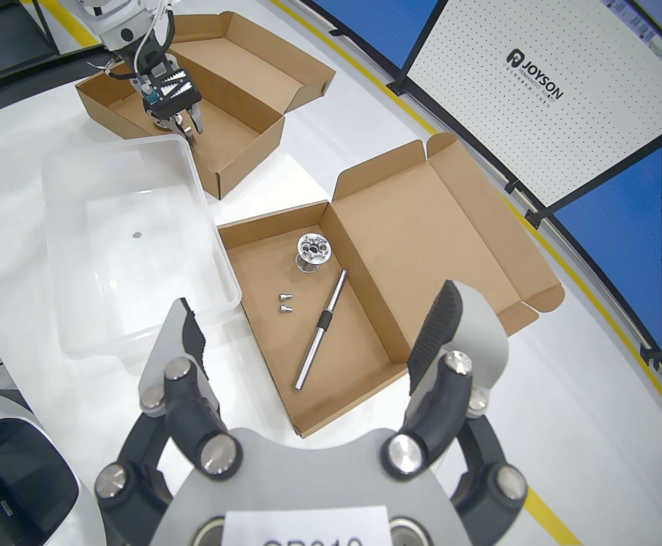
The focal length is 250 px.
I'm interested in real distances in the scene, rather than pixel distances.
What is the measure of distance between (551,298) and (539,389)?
1221 mm

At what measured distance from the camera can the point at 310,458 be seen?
0.06 m

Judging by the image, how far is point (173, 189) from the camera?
0.44 meters

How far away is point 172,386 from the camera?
0.07 meters

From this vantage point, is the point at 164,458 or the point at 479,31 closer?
the point at 164,458

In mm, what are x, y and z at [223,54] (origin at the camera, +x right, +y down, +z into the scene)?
(-232, -523, 561)

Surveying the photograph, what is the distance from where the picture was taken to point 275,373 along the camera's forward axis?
0.38 meters

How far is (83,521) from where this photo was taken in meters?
0.26

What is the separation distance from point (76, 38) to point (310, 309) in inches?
80.48

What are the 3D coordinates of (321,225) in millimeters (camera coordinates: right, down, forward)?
(2, -90, 491)

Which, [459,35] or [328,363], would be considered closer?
[328,363]

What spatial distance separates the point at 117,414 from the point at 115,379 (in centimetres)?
4.4

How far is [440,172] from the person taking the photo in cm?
45.6

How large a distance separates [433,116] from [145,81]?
206.1 centimetres

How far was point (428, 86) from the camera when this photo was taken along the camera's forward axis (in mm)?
1655

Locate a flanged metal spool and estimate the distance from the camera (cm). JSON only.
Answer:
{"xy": [309, 252], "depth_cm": 41.4}

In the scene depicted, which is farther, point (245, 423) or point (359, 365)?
point (359, 365)

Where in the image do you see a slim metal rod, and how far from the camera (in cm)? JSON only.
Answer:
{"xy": [320, 330], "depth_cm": 40.6}

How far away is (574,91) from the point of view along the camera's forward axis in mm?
1162
